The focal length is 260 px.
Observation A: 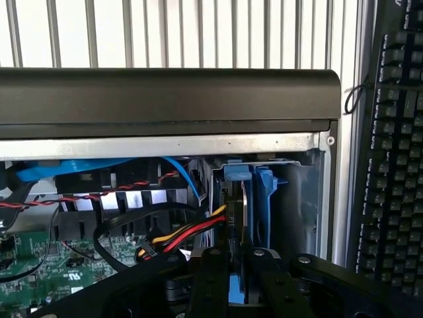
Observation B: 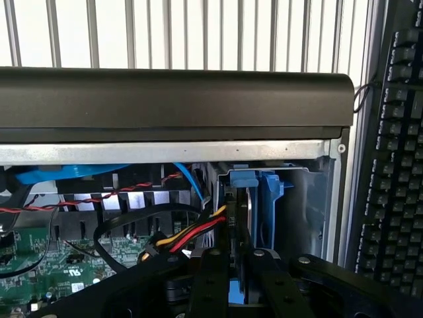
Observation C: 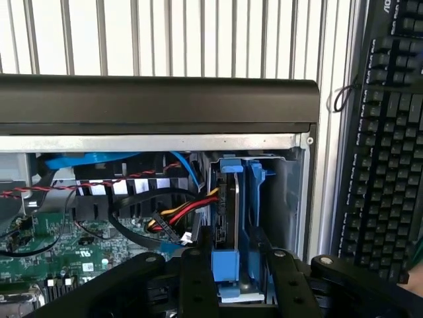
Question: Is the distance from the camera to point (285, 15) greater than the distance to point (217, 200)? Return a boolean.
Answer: true

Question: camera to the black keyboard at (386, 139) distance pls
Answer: 13.5 in

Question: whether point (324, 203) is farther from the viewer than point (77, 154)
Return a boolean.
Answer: true

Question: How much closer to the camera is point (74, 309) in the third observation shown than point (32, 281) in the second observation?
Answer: 8.8 in

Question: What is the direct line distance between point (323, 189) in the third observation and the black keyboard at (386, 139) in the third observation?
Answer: 4.2 in

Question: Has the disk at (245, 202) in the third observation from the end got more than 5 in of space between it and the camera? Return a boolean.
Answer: true

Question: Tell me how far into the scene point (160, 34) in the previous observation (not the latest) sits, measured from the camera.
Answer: 11.4 in

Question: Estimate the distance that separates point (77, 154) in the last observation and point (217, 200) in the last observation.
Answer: 4.1 in

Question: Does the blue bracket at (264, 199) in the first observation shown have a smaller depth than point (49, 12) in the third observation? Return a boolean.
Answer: true

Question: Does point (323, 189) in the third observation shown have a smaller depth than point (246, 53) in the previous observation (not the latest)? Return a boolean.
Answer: false

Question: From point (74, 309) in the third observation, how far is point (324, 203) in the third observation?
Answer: 15.1 in

